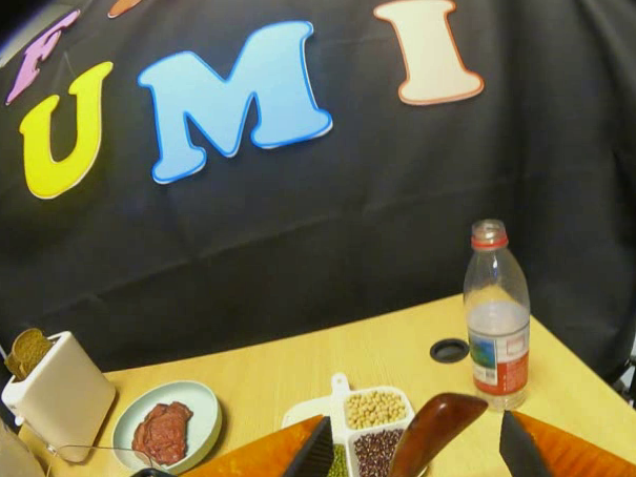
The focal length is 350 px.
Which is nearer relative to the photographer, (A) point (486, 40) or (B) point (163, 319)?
(A) point (486, 40)

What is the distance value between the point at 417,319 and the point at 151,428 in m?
0.489

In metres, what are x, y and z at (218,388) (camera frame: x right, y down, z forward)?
(-0.182, 0.265, 0.492)

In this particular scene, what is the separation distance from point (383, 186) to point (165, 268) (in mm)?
518

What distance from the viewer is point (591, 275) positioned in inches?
19.47

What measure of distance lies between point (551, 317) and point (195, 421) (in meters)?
0.725

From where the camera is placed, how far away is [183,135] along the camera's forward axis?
2.148 ft

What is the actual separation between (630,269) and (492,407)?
0.453 metres

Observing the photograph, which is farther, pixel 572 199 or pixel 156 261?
pixel 156 261

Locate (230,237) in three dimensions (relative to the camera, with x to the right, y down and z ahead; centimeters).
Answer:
(-18.6, -0.5, 69.8)

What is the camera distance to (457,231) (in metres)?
0.645

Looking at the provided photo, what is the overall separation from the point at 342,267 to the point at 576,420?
53.7 centimetres

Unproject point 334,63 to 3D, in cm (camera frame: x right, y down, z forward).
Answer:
(0.5, -40.4, 60.5)

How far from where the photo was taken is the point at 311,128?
639 millimetres

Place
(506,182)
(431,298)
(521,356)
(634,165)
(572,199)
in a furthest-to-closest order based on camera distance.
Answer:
(431,298) → (506,182) → (572,199) → (634,165) → (521,356)

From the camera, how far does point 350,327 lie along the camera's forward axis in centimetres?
57.3

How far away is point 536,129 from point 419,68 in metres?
0.273

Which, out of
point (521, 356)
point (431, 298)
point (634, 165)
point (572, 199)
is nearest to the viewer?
point (521, 356)

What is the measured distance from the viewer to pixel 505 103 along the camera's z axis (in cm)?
55.9

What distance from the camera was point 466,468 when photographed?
0.738 feet

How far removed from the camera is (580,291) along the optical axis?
516 mm

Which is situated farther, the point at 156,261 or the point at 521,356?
the point at 156,261

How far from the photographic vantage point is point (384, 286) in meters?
0.695
